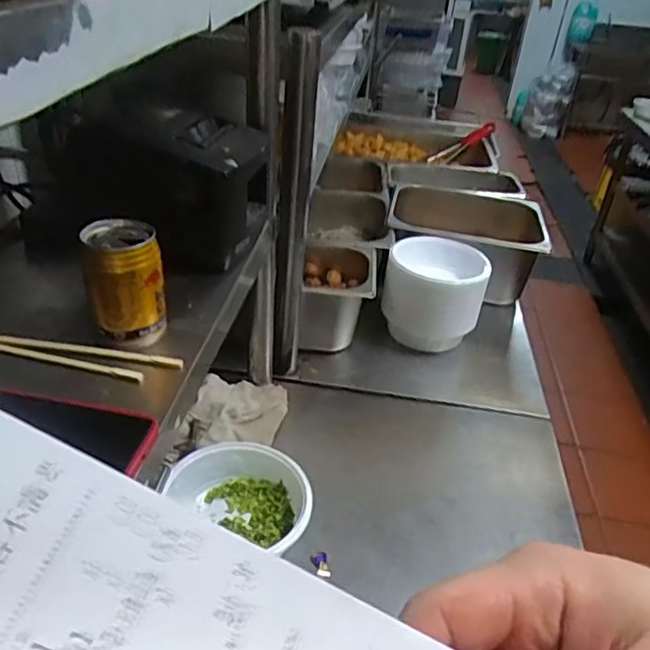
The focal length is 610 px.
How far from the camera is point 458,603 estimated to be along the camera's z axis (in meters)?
0.174

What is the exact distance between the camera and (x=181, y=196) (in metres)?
0.612

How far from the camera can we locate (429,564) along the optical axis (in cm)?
67.2

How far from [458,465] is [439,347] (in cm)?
28.3

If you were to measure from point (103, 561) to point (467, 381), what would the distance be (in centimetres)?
95.9

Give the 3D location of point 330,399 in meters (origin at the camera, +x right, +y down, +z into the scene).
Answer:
(0.008, 0.111, 0.906)

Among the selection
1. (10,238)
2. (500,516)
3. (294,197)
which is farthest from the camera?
(294,197)

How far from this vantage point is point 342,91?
1464mm

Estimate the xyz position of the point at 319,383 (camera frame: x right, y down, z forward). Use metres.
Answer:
(-0.008, 0.092, 0.957)

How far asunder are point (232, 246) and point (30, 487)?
518mm

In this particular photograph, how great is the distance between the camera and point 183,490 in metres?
0.740

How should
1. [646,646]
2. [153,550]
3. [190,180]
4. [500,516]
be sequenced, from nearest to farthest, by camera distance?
[153,550] < [646,646] < [190,180] < [500,516]

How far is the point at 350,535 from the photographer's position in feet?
2.313

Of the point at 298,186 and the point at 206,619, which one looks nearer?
the point at 206,619

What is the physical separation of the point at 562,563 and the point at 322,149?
0.971 m

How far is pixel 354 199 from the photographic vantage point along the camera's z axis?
4.324 ft

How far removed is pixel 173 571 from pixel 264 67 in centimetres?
64.9

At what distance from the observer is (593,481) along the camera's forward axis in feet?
6.053

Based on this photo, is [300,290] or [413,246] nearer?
[300,290]

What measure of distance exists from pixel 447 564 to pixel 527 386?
0.465 meters

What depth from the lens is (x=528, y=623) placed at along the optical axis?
0.175 metres

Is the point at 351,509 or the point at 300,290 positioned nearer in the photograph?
the point at 351,509

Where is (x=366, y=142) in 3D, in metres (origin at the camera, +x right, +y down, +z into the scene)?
(0.113, -0.502, 1.660)
